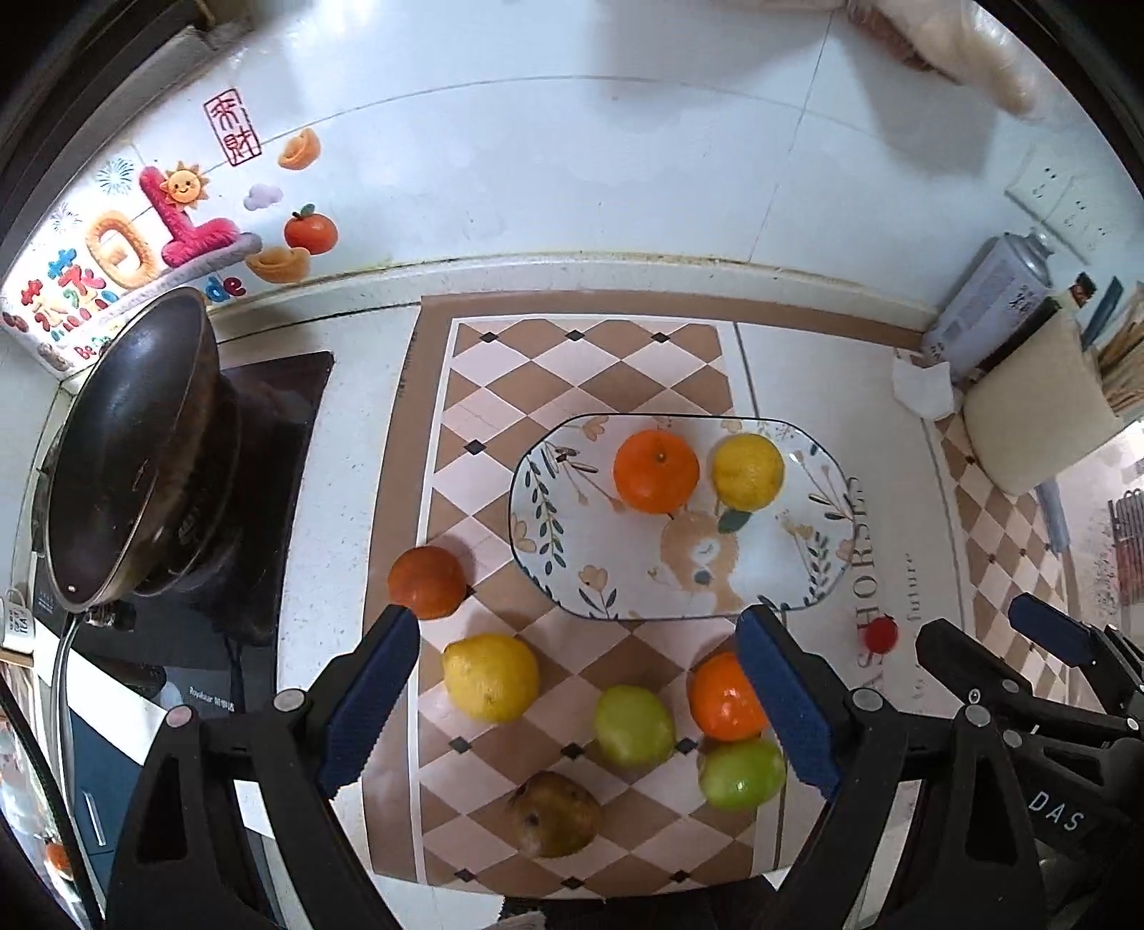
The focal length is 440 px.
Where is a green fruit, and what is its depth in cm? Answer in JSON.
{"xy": [635, 725], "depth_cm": 24.0}
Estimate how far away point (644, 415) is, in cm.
33.6
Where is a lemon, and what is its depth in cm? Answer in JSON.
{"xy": [490, 677], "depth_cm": 24.1}
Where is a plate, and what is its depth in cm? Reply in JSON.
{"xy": [533, 530], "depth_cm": 31.5}
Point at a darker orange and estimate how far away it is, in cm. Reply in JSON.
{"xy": [427, 581], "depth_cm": 27.0}
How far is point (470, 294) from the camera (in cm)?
41.6
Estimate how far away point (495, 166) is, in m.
0.287
